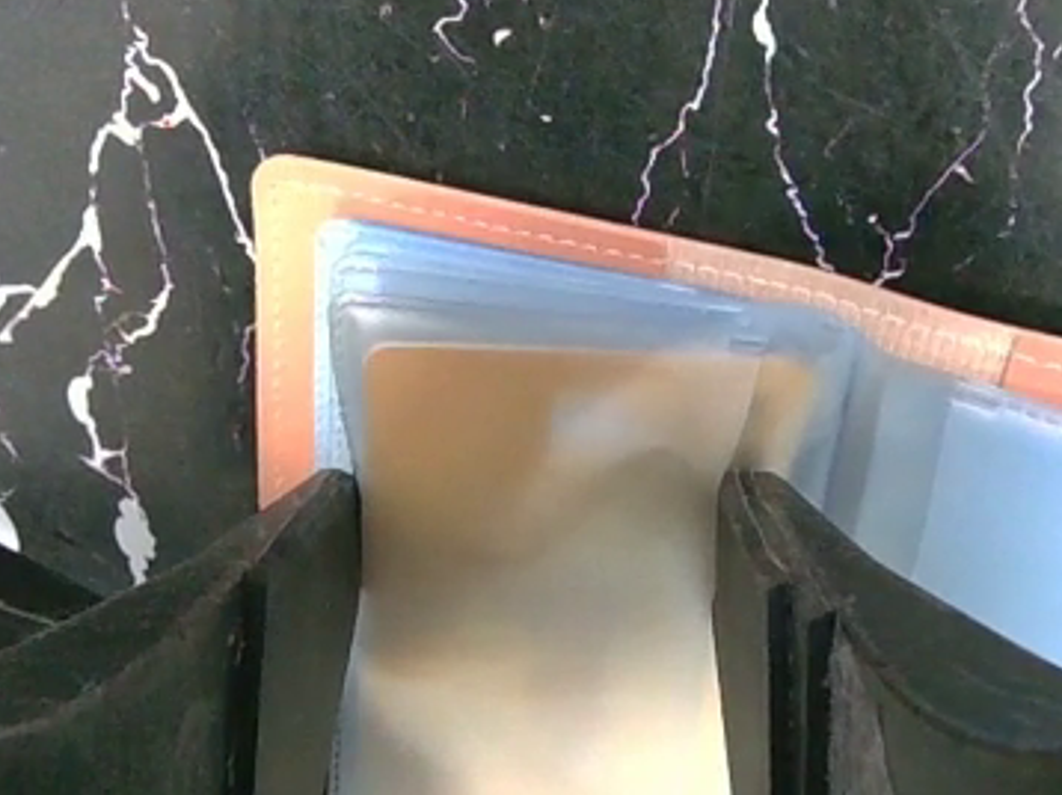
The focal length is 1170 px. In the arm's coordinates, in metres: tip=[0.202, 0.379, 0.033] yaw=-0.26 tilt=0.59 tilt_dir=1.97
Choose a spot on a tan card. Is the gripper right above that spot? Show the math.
Tan card: pixel (541, 529)
Going straight down, the gripper lands at: (538, 492)
Gap right in the picture ≈ 0.000 m
Gap up in the picture ≈ -0.005 m
Picture right, in the arm's axes = (cos(yaw), sin(yaw)) = (cos(-0.26), sin(-0.26)) = (0.966, -0.257)
Picture up, in the arm's axes = (-sin(yaw), cos(yaw)) = (0.257, 0.966)
Move = gap right × picture right + gap up × picture up = 0.000 × (0.966, -0.257) + (-0.005) × (0.257, 0.966) = (-0.001, -0.005) m
Target = tip + move = (0.202, 0.379) + (-0.001, -0.005) = (0.201, 0.374) m
Distance to move = √((-0.001)² + (-0.005)²) = 0.005 m
Lined up (within 0.02 m)? 0.005 < 0.02, so yes
